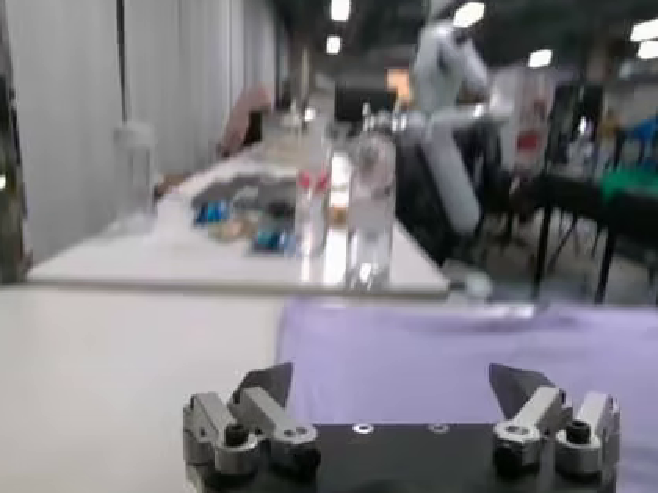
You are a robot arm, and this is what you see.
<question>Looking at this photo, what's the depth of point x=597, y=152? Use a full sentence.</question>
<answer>From the look of it, point x=597, y=152 is 285 cm from the camera.</answer>
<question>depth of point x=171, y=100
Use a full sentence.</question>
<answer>Point x=171, y=100 lies at roughly 338 cm from the camera.</answer>
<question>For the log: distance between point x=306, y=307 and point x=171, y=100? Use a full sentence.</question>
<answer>Point x=171, y=100 lies at a distance from point x=306, y=307 of about 321 cm.</answer>
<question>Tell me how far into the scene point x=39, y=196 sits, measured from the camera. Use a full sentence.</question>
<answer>In camera coordinates, point x=39, y=196 has a depth of 204 cm.</answer>
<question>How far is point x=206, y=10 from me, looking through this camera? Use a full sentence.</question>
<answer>Along the camera's viewing axis, point x=206, y=10 is 404 cm out.</answer>
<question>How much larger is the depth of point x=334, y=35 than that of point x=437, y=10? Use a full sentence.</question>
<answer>The depth gap between point x=437, y=10 and the farther point x=334, y=35 is 268 cm.</answer>
